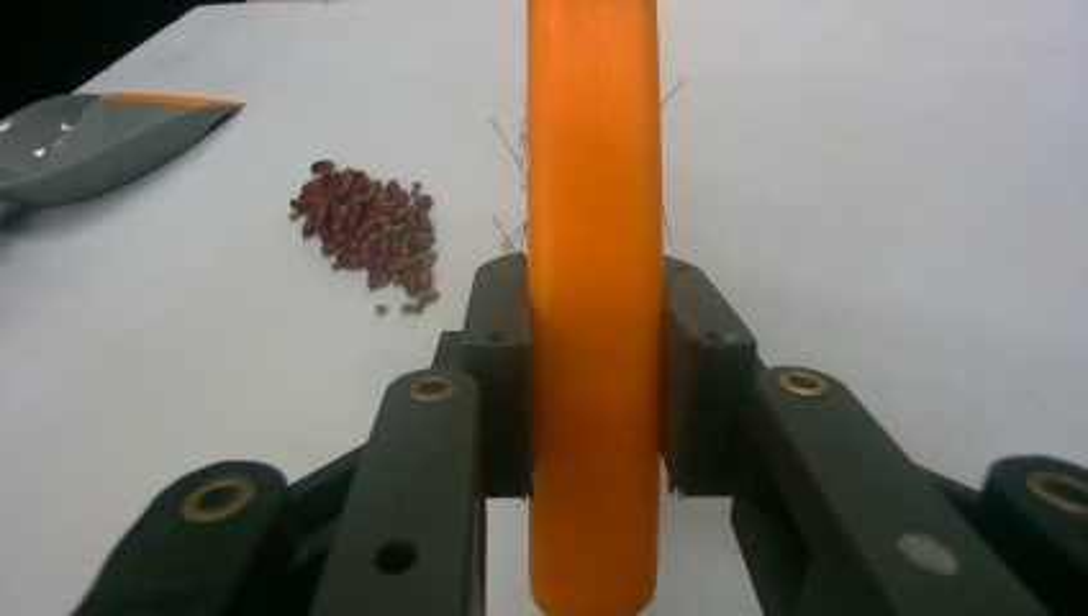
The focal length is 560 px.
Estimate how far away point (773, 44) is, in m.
0.30
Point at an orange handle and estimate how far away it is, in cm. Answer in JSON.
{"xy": [594, 114], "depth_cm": 7.5}
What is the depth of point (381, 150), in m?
0.33
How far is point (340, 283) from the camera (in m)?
0.27
